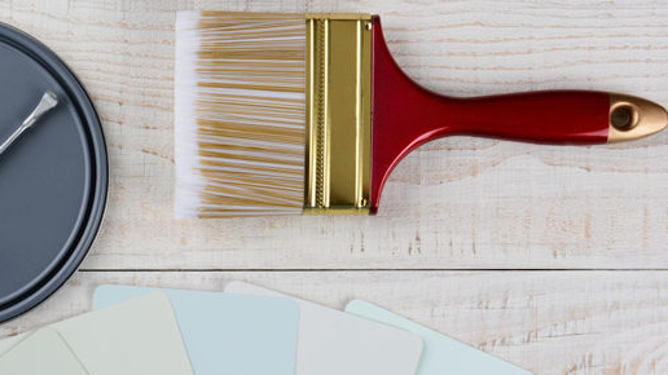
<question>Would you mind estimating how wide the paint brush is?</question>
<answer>Roughly 10.3 centimeters</answer>
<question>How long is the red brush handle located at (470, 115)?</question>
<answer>Roughly 12.6 centimeters</answer>
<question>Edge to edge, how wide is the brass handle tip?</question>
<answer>Roughly 2.3 centimeters</answer>
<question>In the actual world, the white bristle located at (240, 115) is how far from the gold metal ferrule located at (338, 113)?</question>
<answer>Roughly 5.2 centimeters</answer>
